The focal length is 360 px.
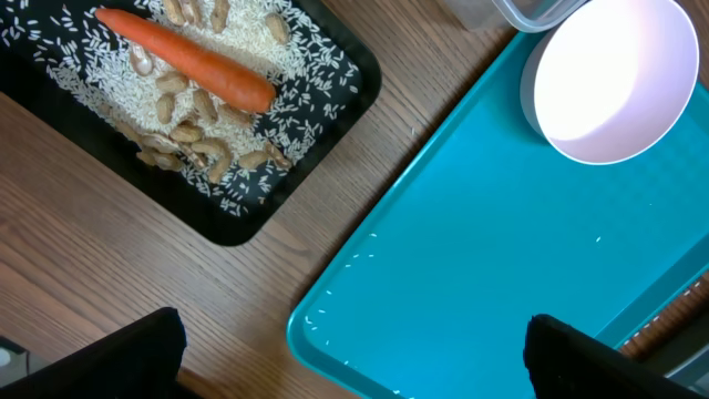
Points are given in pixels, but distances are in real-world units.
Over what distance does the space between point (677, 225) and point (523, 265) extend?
0.15 meters

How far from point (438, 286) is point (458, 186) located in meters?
0.10

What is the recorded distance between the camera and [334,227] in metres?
0.33

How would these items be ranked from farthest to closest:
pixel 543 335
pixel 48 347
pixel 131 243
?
pixel 48 347
pixel 131 243
pixel 543 335

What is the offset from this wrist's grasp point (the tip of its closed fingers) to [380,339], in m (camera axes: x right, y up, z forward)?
(0.026, -0.108, 0.271)

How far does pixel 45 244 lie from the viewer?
0.32m

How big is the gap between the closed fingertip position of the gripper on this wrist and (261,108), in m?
0.21

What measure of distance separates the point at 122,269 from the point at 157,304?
0.150 feet

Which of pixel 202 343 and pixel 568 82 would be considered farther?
pixel 202 343

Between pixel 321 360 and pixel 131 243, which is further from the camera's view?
pixel 321 360

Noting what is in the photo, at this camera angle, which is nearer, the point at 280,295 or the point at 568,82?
the point at 568,82

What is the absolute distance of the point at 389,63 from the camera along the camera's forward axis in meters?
0.29

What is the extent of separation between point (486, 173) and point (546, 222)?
79 millimetres

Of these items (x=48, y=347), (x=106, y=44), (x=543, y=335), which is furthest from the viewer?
(x=48, y=347)

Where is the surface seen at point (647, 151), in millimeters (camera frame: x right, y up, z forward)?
(264, 45, 322)

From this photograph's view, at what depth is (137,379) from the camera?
7.8 centimetres

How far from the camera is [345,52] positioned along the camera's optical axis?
11.02 inches

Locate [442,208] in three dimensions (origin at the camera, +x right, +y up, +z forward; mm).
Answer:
(79, -8, 326)

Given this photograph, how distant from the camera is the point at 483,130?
307 mm

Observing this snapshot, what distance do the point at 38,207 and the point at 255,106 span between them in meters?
0.22

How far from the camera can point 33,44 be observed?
0.26m

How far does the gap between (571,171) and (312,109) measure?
236mm

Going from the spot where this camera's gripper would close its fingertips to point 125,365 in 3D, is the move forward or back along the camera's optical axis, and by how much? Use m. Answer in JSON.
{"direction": "back", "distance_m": 0.023}

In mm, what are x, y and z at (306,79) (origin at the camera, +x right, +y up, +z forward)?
(-39, 96, 284)

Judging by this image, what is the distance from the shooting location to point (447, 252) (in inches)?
13.40

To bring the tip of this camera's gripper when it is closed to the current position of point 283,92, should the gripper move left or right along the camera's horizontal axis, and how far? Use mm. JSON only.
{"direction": "left", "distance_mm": 57}

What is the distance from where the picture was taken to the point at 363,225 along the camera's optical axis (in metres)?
0.32
